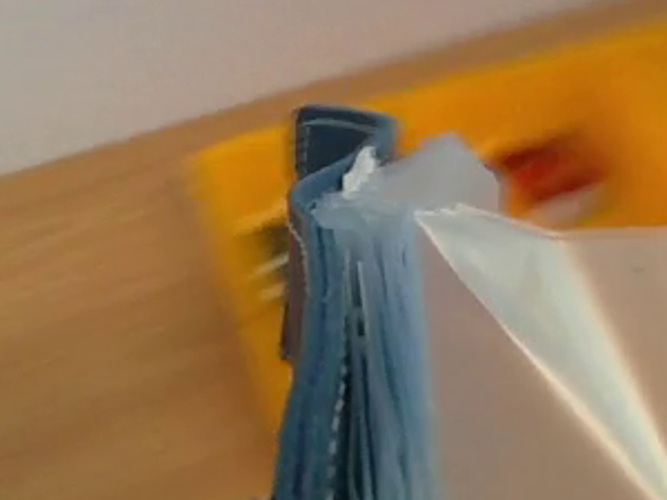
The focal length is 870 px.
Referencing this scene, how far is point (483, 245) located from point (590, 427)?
0.099 feet

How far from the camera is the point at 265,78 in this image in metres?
0.616

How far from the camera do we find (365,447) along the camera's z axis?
0.246 ft

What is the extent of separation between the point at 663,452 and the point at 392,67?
519 mm

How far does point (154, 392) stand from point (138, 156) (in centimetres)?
19.2

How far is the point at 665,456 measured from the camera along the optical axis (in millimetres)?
124

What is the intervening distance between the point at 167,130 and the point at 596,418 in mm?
503

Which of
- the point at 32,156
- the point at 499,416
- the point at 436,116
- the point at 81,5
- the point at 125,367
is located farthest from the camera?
the point at 32,156

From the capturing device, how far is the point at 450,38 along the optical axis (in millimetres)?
648

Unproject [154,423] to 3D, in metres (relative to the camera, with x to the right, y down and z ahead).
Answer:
(-0.087, 0.085, 0.427)

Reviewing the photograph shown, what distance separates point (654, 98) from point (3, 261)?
0.393 meters

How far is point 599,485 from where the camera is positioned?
12.2 centimetres

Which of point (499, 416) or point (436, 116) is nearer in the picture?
point (499, 416)

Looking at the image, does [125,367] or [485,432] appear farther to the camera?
[125,367]

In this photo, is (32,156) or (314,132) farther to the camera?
(32,156)

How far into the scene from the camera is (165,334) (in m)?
0.466

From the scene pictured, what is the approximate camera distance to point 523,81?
495 mm

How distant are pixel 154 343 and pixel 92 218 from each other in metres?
0.114

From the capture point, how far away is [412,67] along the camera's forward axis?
615 millimetres

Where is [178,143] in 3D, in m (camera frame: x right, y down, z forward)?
(-0.100, -0.069, 0.580)

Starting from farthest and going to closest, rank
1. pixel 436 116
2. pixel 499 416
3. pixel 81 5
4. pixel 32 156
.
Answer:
pixel 32 156 > pixel 81 5 > pixel 436 116 > pixel 499 416

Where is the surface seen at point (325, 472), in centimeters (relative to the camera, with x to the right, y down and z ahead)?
(-0.1, 1.9, 7.3)

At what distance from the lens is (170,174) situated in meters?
0.559
